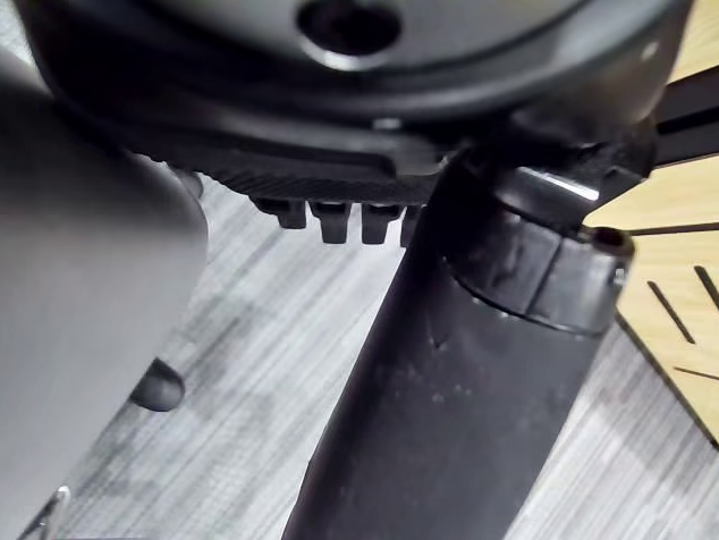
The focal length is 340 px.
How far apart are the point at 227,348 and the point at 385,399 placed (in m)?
0.60

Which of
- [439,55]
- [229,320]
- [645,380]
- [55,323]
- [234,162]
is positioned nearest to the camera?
[439,55]

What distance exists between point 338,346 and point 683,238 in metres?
0.61

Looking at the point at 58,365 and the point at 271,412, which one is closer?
the point at 58,365

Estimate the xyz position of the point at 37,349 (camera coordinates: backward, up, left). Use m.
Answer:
(-0.094, -0.022, 0.086)

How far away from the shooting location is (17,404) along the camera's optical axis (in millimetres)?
92

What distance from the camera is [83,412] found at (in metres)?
0.12

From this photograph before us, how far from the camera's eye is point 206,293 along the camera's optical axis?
0.58 meters

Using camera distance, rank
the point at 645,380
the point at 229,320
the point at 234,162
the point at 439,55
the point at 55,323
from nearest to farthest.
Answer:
the point at 439,55 → the point at 234,162 → the point at 55,323 → the point at 229,320 → the point at 645,380

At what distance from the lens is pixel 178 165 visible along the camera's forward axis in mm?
67

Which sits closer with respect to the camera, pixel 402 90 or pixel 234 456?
pixel 402 90

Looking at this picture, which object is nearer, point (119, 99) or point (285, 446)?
point (119, 99)

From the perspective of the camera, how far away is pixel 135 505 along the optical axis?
598mm

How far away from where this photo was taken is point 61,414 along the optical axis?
111mm

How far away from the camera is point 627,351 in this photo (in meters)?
0.80

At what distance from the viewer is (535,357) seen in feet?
0.17

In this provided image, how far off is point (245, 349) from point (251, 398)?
93 millimetres

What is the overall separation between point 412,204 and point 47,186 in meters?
0.09

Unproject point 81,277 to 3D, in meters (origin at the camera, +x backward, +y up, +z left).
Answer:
(-0.103, -0.002, 0.080)

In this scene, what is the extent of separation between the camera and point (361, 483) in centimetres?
6.0

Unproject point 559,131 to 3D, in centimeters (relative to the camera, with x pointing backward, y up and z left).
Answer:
(-5.0, 2.0, -2.9)

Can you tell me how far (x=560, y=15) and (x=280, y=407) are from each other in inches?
26.79
